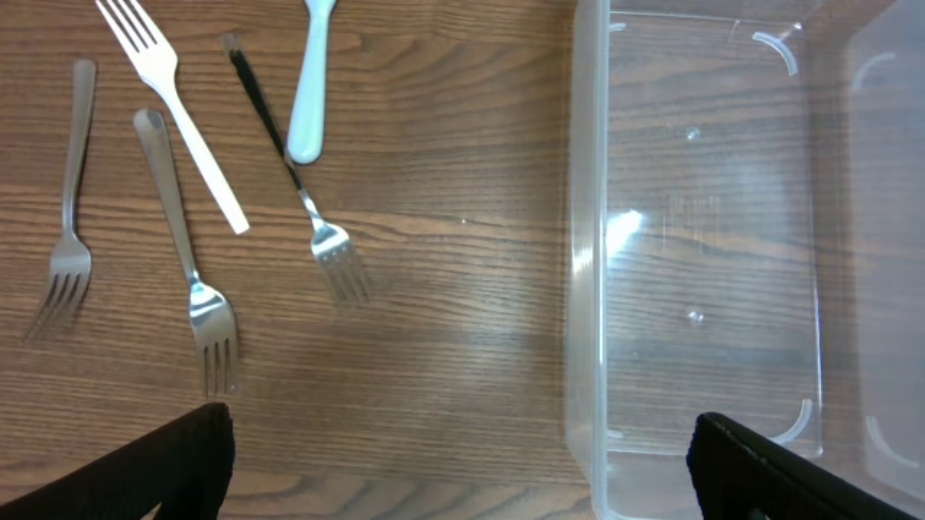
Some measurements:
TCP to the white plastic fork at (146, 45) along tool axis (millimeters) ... 266
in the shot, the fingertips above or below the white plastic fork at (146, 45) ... below
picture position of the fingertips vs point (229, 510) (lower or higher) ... higher
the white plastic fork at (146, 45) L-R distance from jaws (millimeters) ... 209 left
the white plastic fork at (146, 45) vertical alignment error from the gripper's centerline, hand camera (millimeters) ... 66 up
